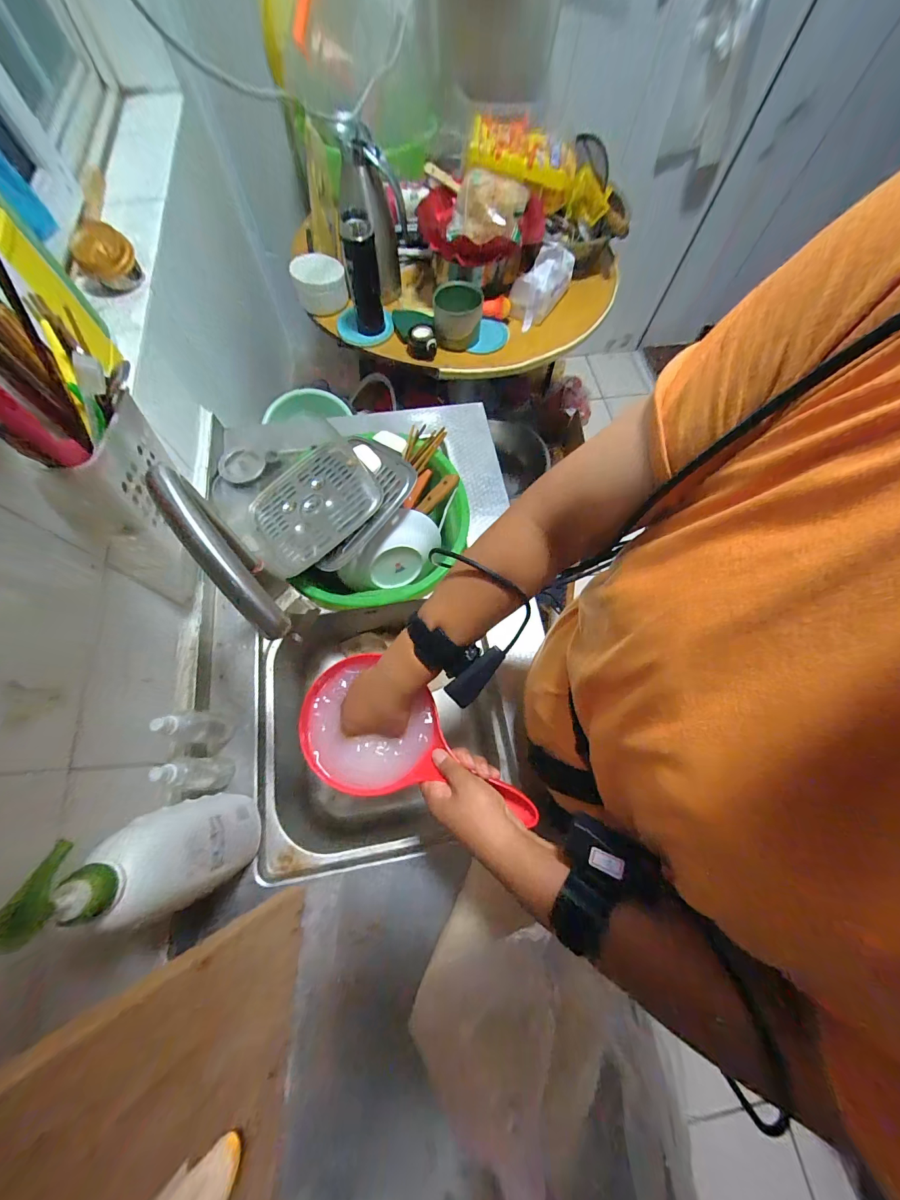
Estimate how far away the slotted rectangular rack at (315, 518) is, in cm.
65.3
